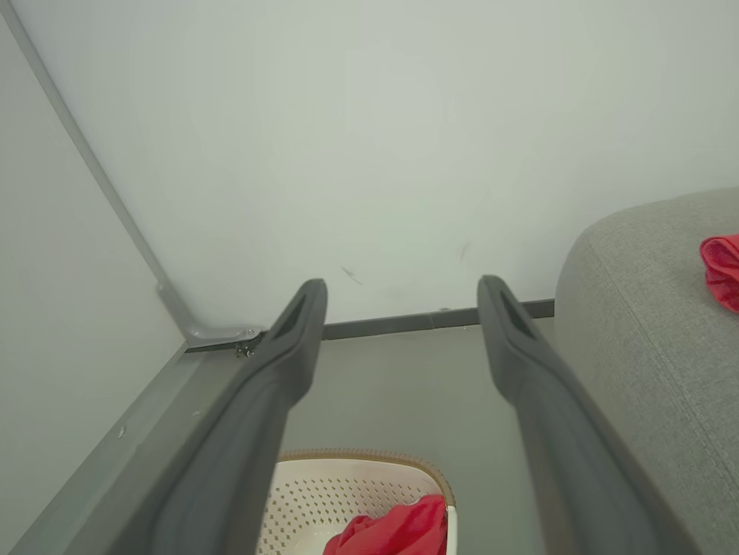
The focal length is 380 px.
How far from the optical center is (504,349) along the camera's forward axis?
86 millimetres

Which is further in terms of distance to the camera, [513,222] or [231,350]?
[231,350]

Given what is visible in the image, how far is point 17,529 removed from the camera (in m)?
0.62

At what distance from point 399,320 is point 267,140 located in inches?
19.66

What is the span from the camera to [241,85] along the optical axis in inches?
28.30

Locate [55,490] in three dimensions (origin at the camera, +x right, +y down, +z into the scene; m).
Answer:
(-0.569, 0.387, 0.683)

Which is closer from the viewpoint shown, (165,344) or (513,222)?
(513,222)

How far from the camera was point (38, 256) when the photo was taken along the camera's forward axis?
2.380 ft

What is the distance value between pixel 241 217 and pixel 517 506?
0.76 metres

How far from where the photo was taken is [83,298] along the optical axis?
0.80 m

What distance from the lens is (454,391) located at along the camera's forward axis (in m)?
0.75

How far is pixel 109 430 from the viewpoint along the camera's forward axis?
2.627 feet

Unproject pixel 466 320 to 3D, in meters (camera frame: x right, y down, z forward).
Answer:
(0.228, 0.101, 0.897)

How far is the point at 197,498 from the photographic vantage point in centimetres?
5.9

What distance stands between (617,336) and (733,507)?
0.17 meters

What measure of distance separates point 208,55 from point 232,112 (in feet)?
0.34

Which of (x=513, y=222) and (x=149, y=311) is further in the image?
(x=149, y=311)

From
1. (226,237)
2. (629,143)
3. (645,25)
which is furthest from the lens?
(226,237)

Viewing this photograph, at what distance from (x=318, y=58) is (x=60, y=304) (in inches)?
26.86

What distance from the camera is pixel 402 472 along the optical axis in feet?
1.61

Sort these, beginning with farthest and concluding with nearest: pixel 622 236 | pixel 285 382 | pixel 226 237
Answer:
pixel 226 237, pixel 622 236, pixel 285 382

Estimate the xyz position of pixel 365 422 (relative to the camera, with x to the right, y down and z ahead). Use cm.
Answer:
(-0.8, 28.5, 75.5)

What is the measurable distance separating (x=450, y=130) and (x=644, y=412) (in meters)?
0.55
